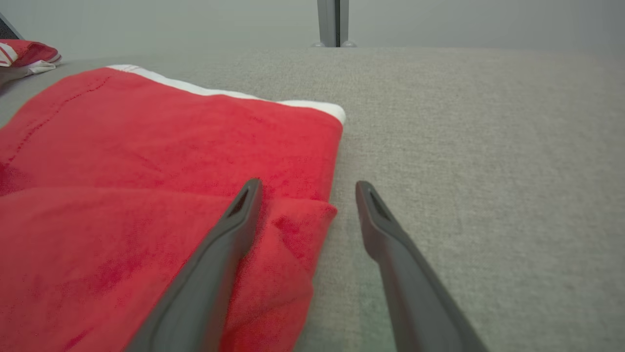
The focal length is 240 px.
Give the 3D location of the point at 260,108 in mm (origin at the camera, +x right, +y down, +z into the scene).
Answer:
(-29, -36, 132)

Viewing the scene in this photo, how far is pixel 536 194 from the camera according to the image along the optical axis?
0.409 ft

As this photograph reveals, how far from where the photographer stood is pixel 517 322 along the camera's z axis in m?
0.09

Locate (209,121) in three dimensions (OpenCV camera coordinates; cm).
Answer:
(-5.3, -2.7, 12.4)

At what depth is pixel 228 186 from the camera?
0.11 m

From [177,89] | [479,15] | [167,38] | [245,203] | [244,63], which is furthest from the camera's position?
[167,38]

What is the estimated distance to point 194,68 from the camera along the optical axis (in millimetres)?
261

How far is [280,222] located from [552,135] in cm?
18.5

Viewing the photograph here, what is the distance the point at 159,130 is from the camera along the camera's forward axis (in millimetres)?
119

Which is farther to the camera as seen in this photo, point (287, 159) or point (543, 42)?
point (543, 42)

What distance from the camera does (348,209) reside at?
0.421 ft

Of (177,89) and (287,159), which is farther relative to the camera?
(177,89)

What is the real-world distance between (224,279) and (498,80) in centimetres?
24.6

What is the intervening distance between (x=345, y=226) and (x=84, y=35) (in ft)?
3.10

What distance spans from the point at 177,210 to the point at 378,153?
0.377ft

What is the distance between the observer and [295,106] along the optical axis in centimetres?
13.7

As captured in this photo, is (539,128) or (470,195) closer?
(470,195)

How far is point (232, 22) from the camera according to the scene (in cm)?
53.9

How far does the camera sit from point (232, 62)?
0.864 feet

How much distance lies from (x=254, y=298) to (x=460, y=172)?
0.13m

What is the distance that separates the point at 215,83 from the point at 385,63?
0.17 m

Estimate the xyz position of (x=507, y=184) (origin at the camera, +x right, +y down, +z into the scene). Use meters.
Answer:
(0.109, 0.006, 0.130)

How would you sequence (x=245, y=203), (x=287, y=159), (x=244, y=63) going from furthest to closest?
(x=244, y=63)
(x=287, y=159)
(x=245, y=203)
